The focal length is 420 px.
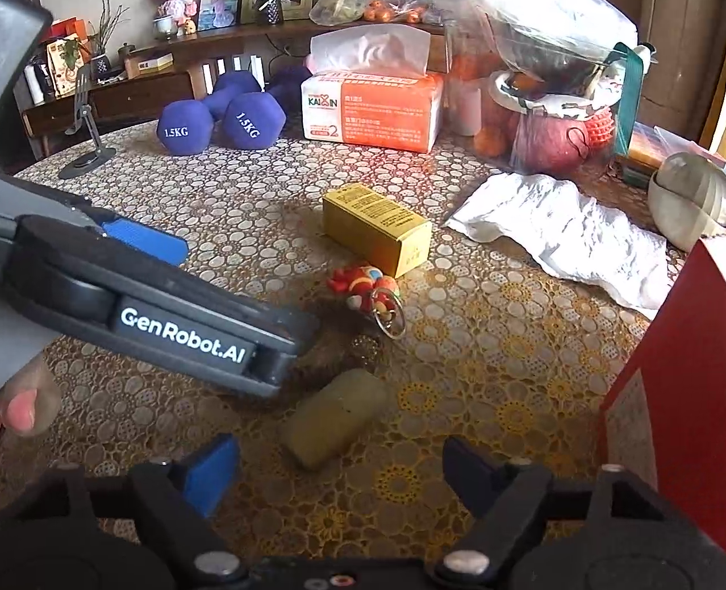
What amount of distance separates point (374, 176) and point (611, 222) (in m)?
0.211

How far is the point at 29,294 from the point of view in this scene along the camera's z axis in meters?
0.068

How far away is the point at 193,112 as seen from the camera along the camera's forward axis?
38.9 centimetres

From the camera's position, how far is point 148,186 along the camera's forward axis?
0.371 metres

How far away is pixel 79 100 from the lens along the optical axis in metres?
0.387

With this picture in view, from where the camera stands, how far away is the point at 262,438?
7.10 inches

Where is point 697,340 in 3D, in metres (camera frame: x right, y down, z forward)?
(0.115, 0.012, 0.111)

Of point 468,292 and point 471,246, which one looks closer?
point 468,292

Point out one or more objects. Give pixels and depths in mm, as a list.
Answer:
- pale green cylinder (336, 418): 171 mm
- keychain (367, 290): 226 mm

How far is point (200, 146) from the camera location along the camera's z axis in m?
0.411

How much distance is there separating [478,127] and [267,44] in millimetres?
1599

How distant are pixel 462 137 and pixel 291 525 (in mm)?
390

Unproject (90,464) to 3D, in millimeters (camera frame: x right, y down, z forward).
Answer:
(-134, 80, 164)

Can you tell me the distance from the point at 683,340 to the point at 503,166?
305 mm

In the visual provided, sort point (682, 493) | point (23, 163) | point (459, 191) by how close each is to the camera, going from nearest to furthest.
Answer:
1. point (682, 493)
2. point (459, 191)
3. point (23, 163)

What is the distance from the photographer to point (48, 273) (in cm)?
6.8

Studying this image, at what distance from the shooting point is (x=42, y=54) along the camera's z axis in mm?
1490
